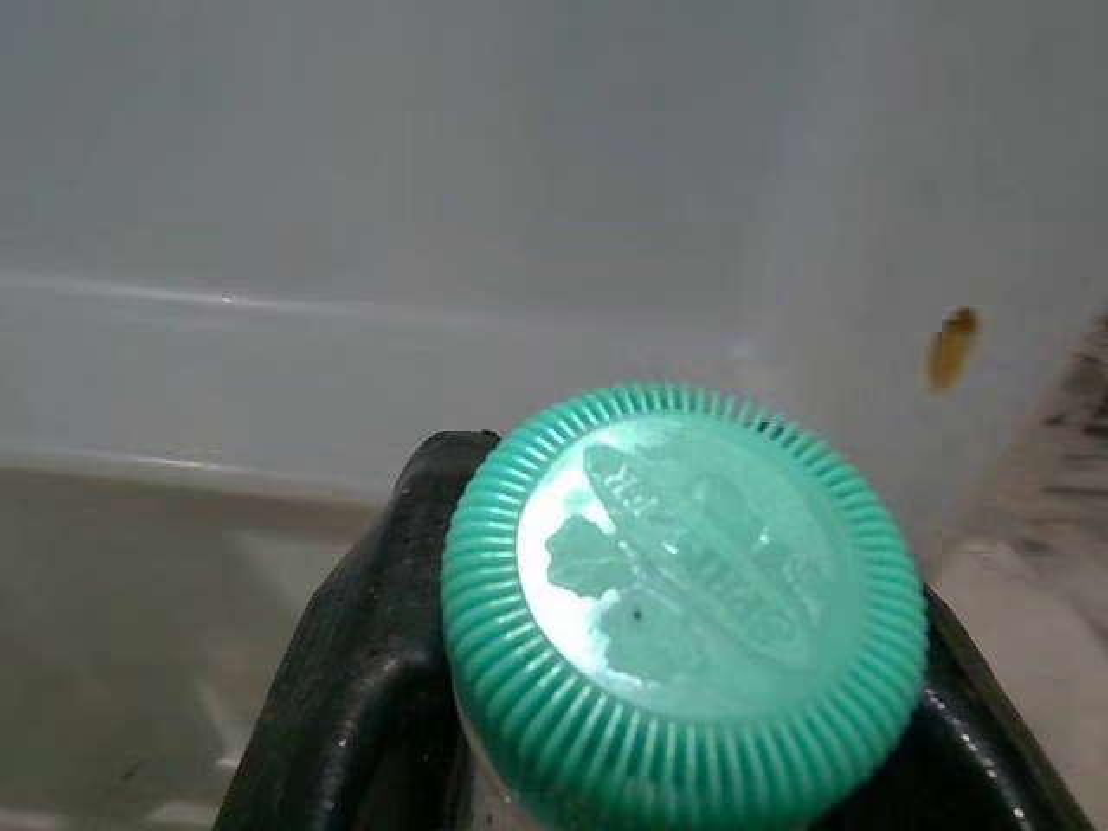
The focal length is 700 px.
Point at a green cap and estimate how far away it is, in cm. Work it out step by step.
Pixel: (682, 596)
Opposite edges: (445, 607), (923, 607)
Apparent size = 923 - 445 = 478 px
Actual size ≈ 4.1 cm
Depth = focal length * actual size / apparent size = 700 * 4.1 / 478 = 6.0 cm
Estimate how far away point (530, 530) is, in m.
0.06
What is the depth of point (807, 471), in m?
0.06
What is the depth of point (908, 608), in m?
0.06
